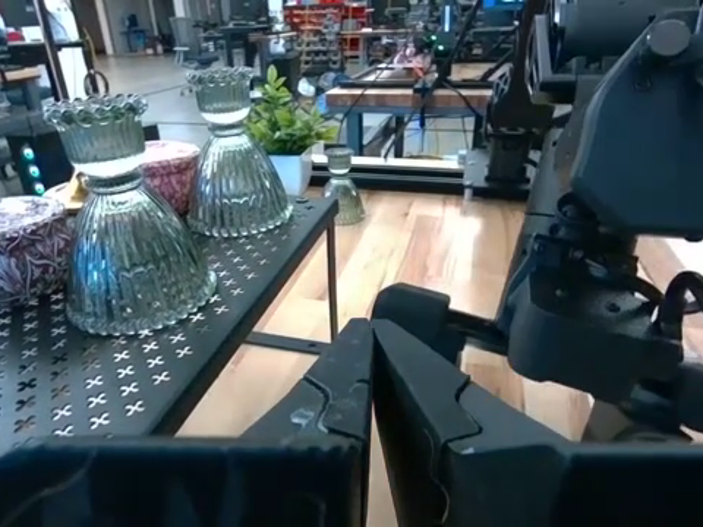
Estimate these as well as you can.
If I'm looking through this camera, how far away is the spot at pixel (123,382)? (Unit: meters) Tell me briefly.
About 0.175 metres from the camera.
Checking: how far is the spot at pixel (394,91) from my camera right now? (Unit: meters) Tell me briefly.
1.786 metres.
What's the distance to the spot at pixel (532,362) from the camera position? (Unit: meters) Answer in a sentence.
Its depth is about 0.210 metres.
From this vantage point, how far off is the spot at pixel (671,343)? (Unit: meters) Answer in a sentence.
It's 0.204 metres away.
As seen in the photo, which lies farther from the camera: the spot at pixel (469,76) or the spot at pixel (349,365)? Answer in a sentence.
The more distant is the spot at pixel (469,76).
